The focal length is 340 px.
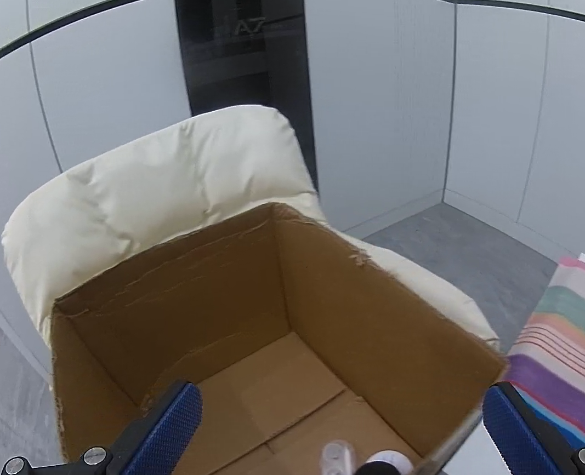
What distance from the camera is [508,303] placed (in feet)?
3.22

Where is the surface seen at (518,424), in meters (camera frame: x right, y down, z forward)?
(0.059, 0.048, 0.064)

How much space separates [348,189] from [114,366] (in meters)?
1.05

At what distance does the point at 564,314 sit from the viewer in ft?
1.24

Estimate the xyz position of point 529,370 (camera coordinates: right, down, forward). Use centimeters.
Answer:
(29.4, 15.9, 31.9)

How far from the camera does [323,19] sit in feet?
2.88

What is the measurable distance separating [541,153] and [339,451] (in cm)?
129.5

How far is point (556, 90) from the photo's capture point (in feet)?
2.83

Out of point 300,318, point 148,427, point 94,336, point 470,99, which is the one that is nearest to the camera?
point 148,427

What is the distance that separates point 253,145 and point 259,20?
54.2cm

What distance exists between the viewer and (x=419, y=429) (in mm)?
286

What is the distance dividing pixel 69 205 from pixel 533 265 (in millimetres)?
1486

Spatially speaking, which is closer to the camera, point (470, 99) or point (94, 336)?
point (94, 336)

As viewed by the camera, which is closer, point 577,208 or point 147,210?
point 147,210

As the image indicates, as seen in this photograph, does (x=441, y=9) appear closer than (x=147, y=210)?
No

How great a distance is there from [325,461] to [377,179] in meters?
1.14

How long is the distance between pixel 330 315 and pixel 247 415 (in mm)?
168

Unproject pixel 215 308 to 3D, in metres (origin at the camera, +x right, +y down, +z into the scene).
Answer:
(-0.096, 0.085, 0.403)

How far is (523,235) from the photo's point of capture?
48.19 inches

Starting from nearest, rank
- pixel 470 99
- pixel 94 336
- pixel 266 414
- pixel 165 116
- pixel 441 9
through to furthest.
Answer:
pixel 94 336 < pixel 266 414 < pixel 165 116 < pixel 441 9 < pixel 470 99

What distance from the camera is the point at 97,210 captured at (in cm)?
44.4

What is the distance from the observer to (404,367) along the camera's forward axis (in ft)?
0.90

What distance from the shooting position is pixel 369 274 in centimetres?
27.4
